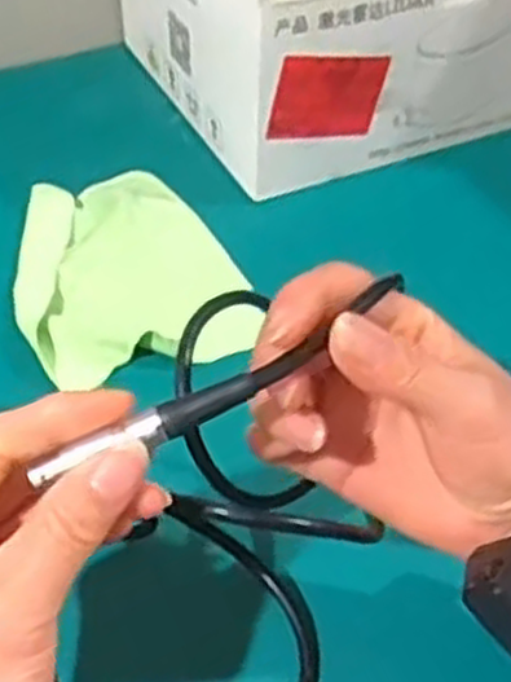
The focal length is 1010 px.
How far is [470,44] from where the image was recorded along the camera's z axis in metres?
0.613

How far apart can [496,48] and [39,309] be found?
0.316m

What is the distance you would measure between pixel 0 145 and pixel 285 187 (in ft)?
0.614

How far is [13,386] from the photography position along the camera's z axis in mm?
501

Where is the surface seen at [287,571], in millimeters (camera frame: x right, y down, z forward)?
(14, 99, 422)

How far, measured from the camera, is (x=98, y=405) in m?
0.305

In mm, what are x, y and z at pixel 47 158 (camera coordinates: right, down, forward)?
(-129, -112, 656)

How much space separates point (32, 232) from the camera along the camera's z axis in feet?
1.902

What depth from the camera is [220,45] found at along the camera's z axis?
1.940 ft

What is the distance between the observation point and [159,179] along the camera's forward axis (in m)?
0.627

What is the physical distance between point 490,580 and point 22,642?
0.473 feet

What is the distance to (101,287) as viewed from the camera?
21.45 inches

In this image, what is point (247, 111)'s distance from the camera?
586 millimetres

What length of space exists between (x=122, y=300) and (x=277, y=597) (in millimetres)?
197

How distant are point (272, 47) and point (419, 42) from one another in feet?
0.323

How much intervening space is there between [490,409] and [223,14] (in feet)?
1.102

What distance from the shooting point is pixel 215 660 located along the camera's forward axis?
0.398 metres

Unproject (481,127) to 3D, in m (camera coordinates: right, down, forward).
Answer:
(0.146, -0.135, 0.660)
